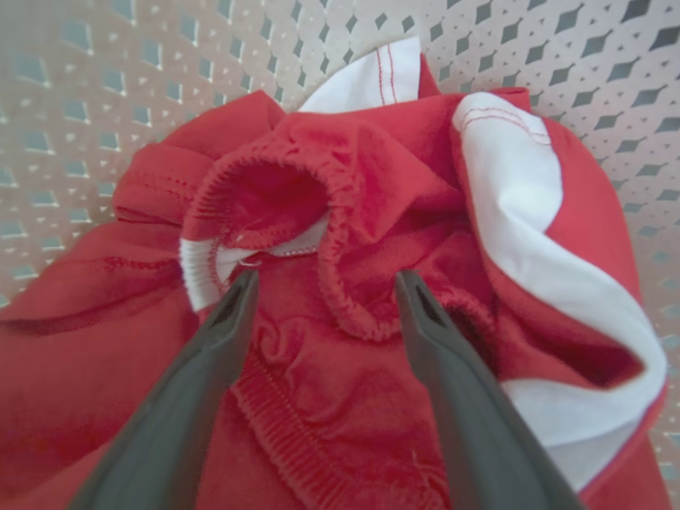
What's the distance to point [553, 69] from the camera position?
roughly 13.3 cm

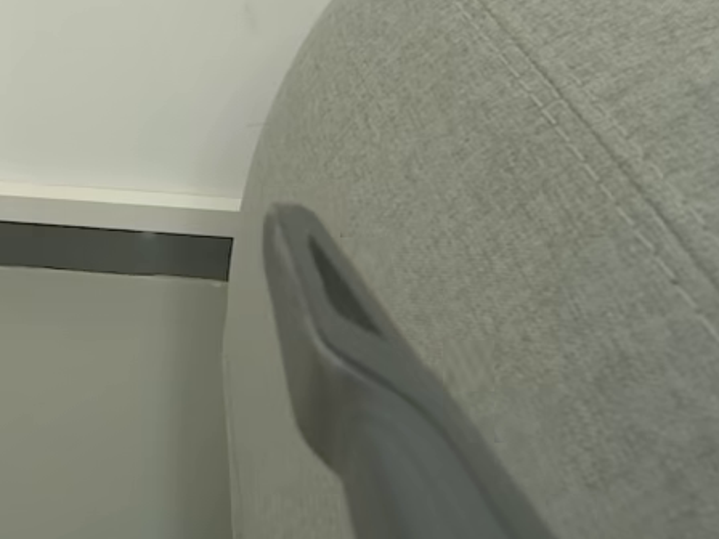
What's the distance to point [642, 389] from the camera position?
roughly 13.4 cm

